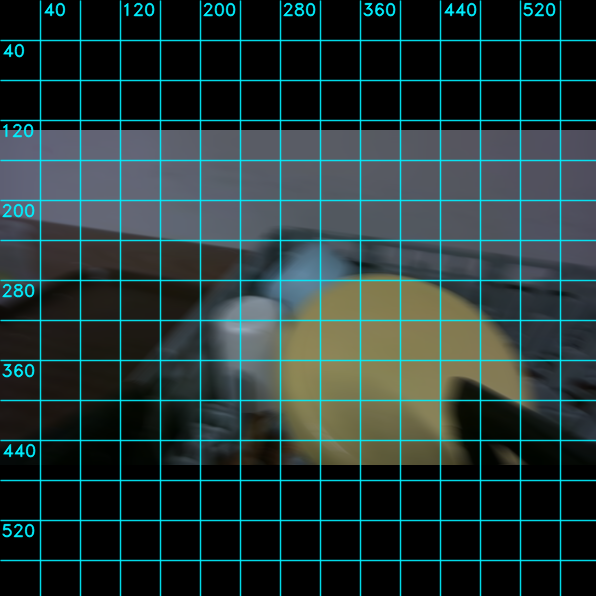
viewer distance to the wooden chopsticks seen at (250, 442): 24.8 centimetres
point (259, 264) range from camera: 39.0 centimetres
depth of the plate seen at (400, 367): 21.0 centimetres
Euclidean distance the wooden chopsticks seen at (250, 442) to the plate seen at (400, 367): 13.7 centimetres
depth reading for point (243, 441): 24.6 centimetres
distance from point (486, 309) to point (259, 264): 33.8 centimetres
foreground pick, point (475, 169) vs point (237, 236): point (475, 169)
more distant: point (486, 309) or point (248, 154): point (248, 154)
